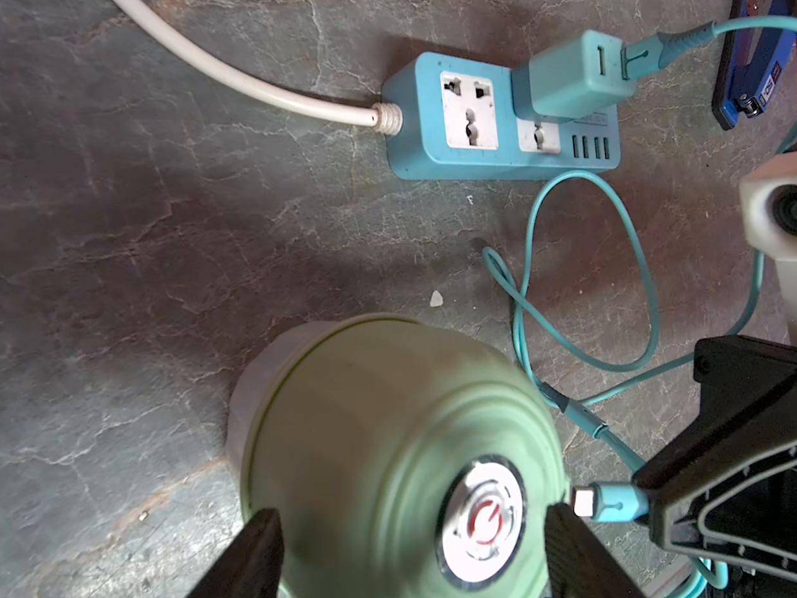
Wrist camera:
fingertip distance (the blue power strip)	15.0 cm
